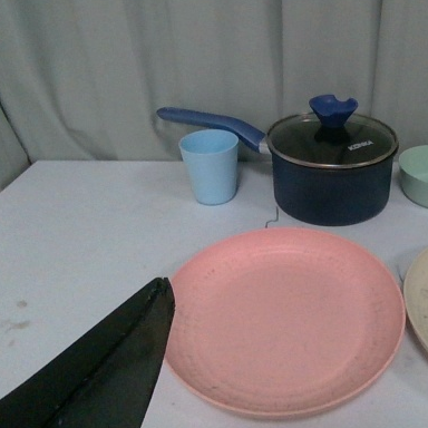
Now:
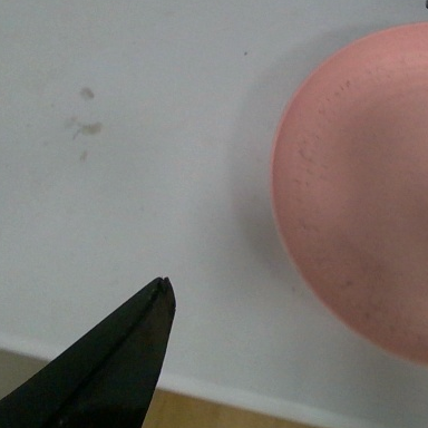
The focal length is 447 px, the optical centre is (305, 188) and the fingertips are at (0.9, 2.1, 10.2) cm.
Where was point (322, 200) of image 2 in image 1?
[195, 339]
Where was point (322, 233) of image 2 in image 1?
[195, 359]
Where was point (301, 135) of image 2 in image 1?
[180, 302]
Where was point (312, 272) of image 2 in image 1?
[190, 383]
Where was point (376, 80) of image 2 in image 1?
[231, 267]
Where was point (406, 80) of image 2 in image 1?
[252, 265]
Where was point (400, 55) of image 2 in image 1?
[246, 250]
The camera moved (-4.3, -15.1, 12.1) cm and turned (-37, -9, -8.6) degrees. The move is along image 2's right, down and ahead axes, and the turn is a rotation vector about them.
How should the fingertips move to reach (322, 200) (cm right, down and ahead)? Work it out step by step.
Match in image 1: (195, 339)
Lens distortion: small
Corrected for the turn = (195, 339) rotated by (37, 9, 8.6) degrees = (270, 27)
Shift in y = 27 − 200 = -173 px
Pixels from centre = 27 − 188 = -161 px
Depth = (focal length × move down − pixels from centre × move ahead) / shift = (447 × (-15.1) − (-161) × 12.1) / (-173) = (-6749.7 − (-1948.1)) / (-173) = -4801.6 / (-173) = 27.8 cm
Right of the camera = (x − centre x) × depth / focal length = (322 − 305) × 27.8 / 447 = 1.1 cm
Down from the camera = (y − centre y) × depth / focal length = (200 − 188) × 27.8 / 447 = 0.7 cm
From the fingertips = (right, down, depth) − fingertips = (1.1, 0.7, 27.8) − (0.9, 2.1, 10.2) = (0.2, -1.4, 17.6) cm
Would the fingertips close on that exact spot? no
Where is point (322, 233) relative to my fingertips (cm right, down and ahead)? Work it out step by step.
Match in image 1: (195, 359)
Lens distortion: small
Corrected for the turn = (195, 359) rotated by (37, 9, 8.6) degrees = (269, 47)
Shift in y = 47 − 233 = -186 px
Pixels from centre = 47 − 188 = -141 px
Depth = (focal length × move down − pixels from centre × move ahead) / shift = (447 × (-15.1) − (-141) × 12.1) / (-186) = (-6749.7 − (-1706.1)) / (-186) = -5043.6 / (-186) = 27.1 cm
Right of the camera = (x − centre x) × depth / focal length = (322 − 305) × 27.1 / 447 = 1.0 cm
Down from the camera = (y − centre y) × depth / focal length = (233 − 188) × 27.1 / 447 = 2.7 cm
From the fingertips = (right, down, depth) − fingertips = (1.0, 2.7, 27.1) − (0.9, 2.1, 10.2) = (0.1, 0.6, 16.9) cm
Would the fingertips close on that exact spot? no
